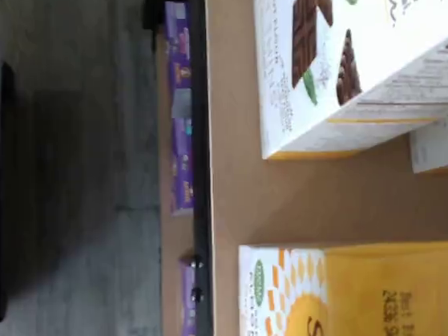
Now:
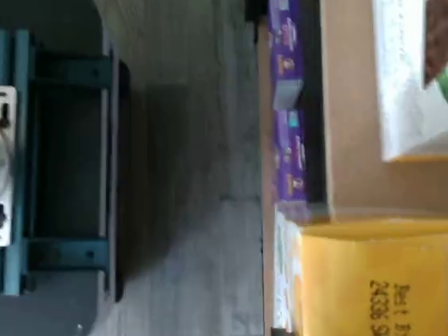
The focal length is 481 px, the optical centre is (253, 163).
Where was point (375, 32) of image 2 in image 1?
[256, 37]
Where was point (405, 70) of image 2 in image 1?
[279, 71]
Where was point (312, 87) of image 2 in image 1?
[199, 89]
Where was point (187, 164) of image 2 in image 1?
[80, 174]
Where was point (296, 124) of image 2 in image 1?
[190, 132]
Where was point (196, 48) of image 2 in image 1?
[91, 54]
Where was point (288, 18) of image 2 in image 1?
[185, 28]
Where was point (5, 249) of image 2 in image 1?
out of view
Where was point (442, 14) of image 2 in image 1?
[306, 18]
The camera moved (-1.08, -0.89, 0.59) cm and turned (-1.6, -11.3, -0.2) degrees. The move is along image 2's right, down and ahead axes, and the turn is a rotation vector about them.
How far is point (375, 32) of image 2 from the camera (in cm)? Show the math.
Match in image 1: (256, 37)
Lens distortion: small
With the camera's turn undone = (256, 37) rotated by (1.6, 11.3, 0.2) degrees = (353, 20)
Shift in x = 353 - 375 = -22 px
Pixels from centre = 353 - 253 = 100 px
Depth = (focal length · move right - pixels from centre · move ahead) / shift = (481 · (-1.08) - 100 · 0.59) / (-22) = (-519.48 - 59) / (-22) = -578.48 / (-22) = 26.3 cm
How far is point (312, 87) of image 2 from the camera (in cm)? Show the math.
Match in image 1: (199, 89)
Lens distortion: small
With the camera's turn undone = (199, 89) rotated by (1.6, 11.3, 0.2) degrees = (294, 75)
Shift in x = 294 - 312 = -18 px
Pixels from centre = 294 - 253 = 41 px
Depth = (focal length · move right - pixels from centre · move ahead) / shift = (481 · (-1.08) - 41 · 0.59) / (-18) = (-519.48 - 24.19) / (-18) = -543.67 / (-18) = 30.2 cm
